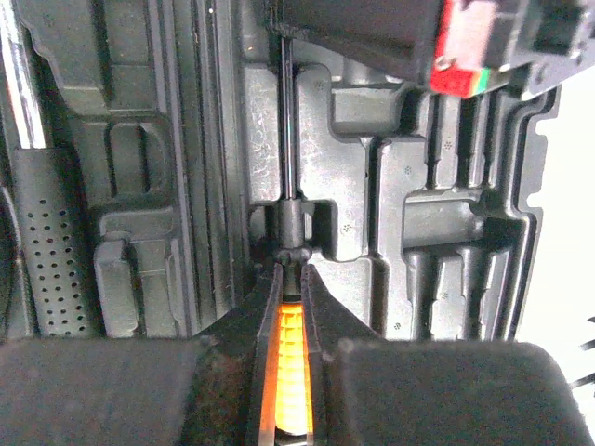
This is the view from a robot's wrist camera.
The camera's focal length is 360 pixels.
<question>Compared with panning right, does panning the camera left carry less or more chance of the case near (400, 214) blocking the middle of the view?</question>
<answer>less</answer>
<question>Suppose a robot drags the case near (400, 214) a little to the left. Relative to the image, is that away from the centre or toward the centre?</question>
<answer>toward the centre</answer>
